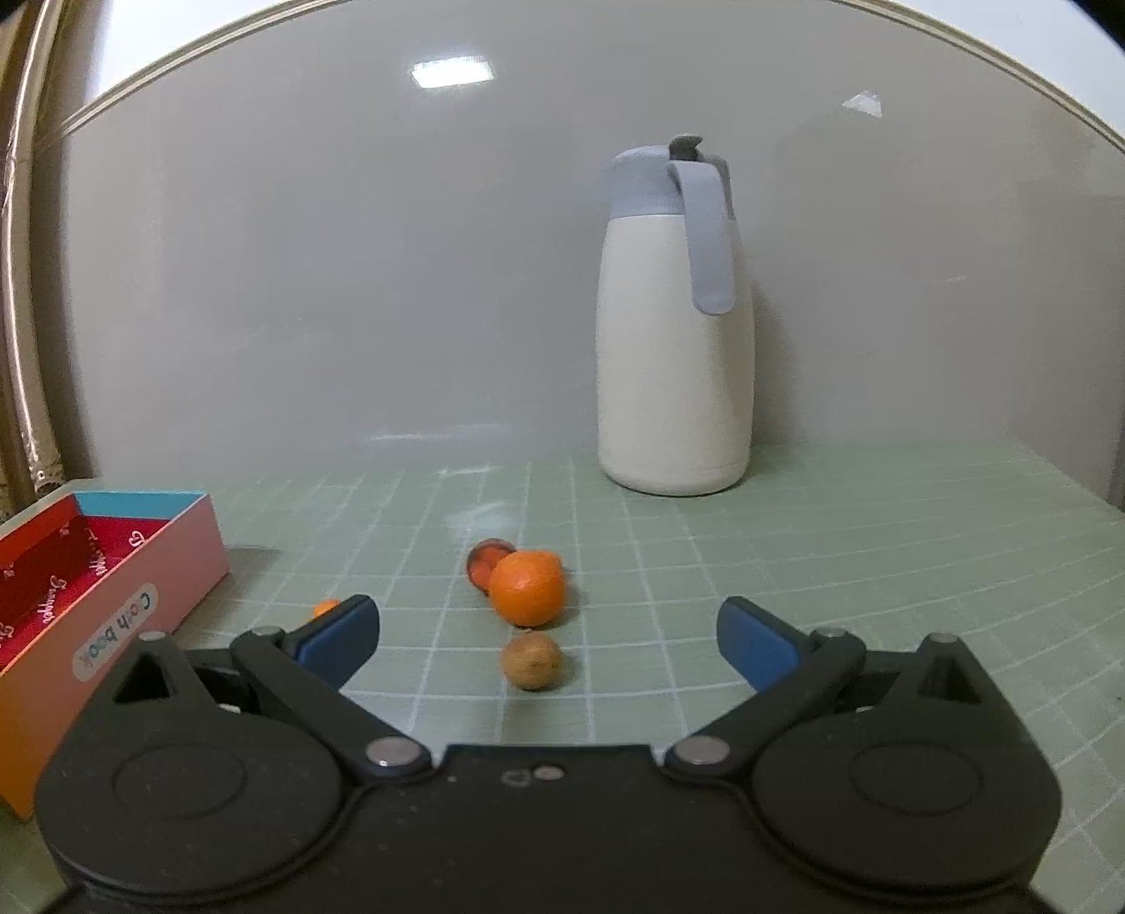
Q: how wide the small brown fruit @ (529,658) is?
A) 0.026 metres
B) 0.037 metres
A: A
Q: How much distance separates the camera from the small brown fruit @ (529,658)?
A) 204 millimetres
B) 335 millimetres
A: A
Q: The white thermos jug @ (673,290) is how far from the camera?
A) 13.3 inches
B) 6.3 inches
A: A
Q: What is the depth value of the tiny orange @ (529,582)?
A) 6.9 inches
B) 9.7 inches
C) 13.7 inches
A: B
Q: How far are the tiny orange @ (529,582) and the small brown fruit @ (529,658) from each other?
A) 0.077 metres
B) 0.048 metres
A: B
